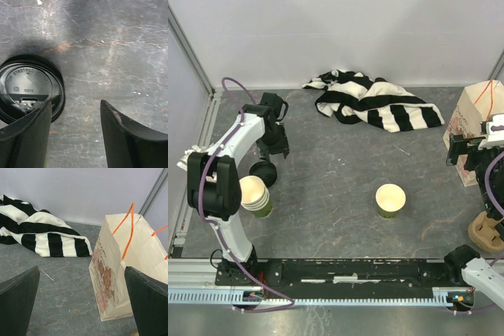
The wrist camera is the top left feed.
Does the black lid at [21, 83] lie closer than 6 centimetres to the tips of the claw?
No
